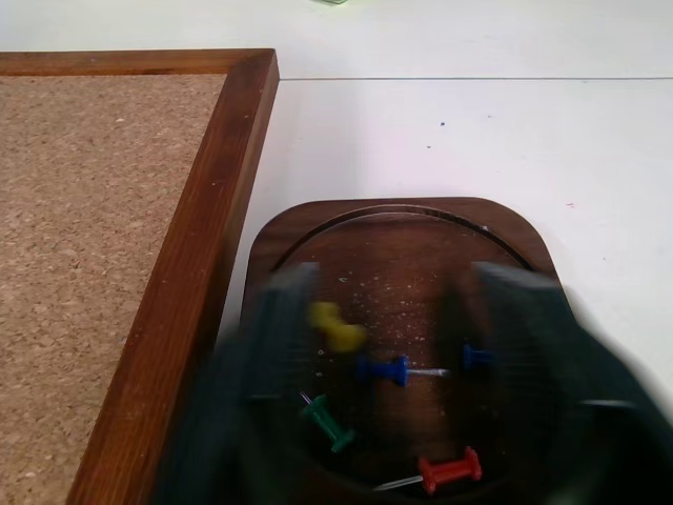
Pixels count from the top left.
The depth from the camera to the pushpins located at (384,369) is 0.11 meters.
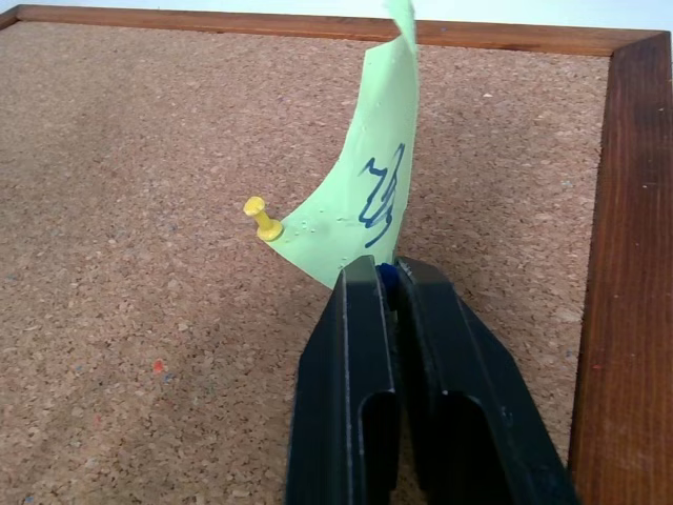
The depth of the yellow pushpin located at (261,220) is 0.12 meters.
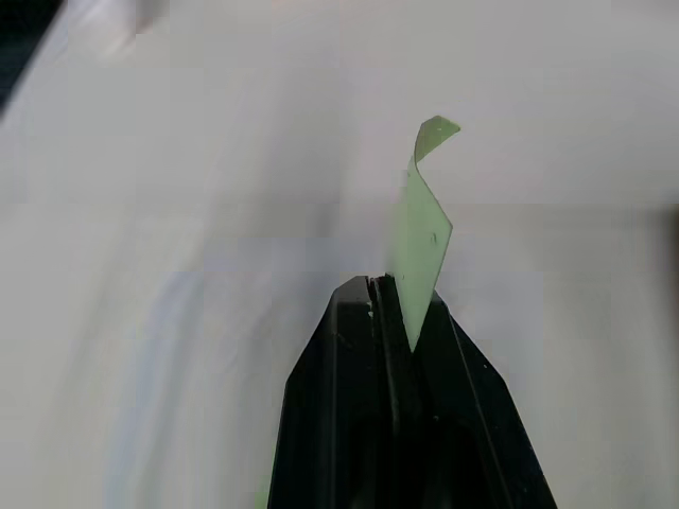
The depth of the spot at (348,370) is 0.06 meters.
